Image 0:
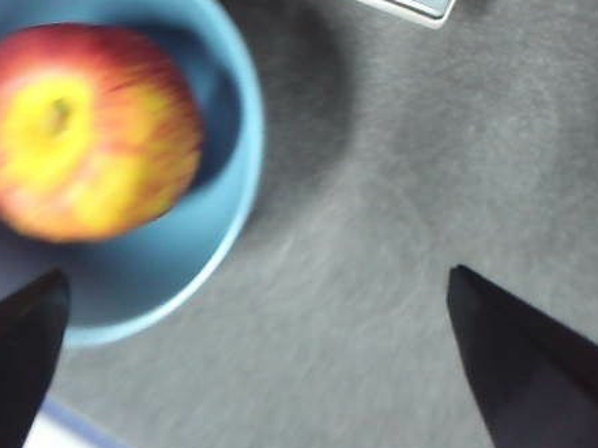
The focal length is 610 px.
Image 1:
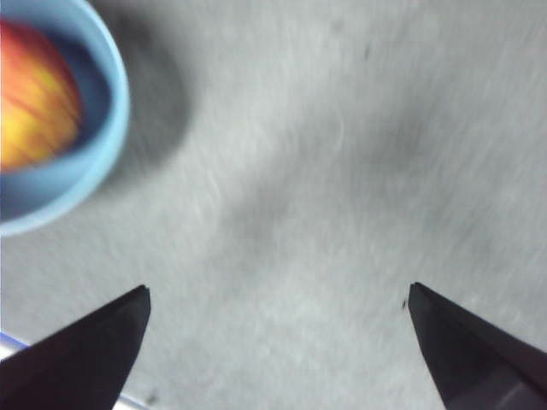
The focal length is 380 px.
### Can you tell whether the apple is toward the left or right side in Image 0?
Left

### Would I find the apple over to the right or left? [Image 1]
Left

